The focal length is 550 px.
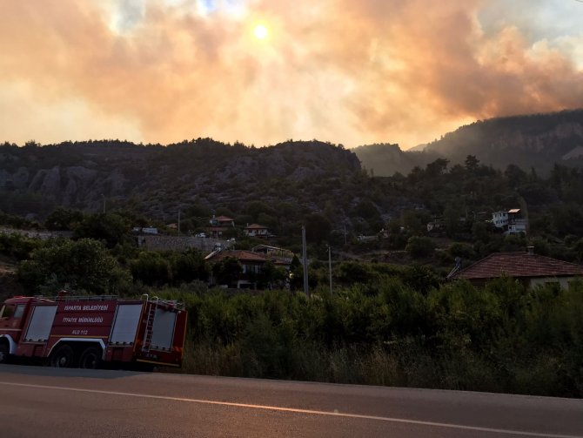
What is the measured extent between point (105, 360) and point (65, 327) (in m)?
2.39

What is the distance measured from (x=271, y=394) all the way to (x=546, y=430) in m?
5.08

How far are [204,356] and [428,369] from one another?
7.49 meters

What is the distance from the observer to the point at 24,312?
1983cm

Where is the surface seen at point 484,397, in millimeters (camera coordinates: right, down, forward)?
(3382, 3130, 9734)

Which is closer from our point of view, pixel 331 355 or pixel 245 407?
pixel 245 407

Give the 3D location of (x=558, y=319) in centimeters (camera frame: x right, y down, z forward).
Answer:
(549, 206, 1141)

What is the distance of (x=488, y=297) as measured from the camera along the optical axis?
1345 cm

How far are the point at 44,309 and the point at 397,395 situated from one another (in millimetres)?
13985

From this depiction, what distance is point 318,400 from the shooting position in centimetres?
955

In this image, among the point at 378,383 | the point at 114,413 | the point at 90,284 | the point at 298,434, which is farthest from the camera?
the point at 90,284

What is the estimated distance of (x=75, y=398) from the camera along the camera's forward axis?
10.0 meters

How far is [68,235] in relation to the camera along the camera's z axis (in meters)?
70.5

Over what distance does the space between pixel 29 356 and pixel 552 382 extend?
15989 mm

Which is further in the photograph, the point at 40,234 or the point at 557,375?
the point at 40,234

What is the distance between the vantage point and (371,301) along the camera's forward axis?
15.6 metres

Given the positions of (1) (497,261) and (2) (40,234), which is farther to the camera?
(2) (40,234)

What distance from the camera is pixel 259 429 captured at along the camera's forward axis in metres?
7.21

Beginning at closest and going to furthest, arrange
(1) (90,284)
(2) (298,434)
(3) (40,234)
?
1. (2) (298,434)
2. (1) (90,284)
3. (3) (40,234)

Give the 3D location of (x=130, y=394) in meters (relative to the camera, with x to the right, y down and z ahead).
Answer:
(-3.02, 3.30, 10.42)

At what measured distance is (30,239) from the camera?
5994 centimetres

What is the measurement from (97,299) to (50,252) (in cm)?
2296

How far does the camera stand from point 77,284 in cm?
3678
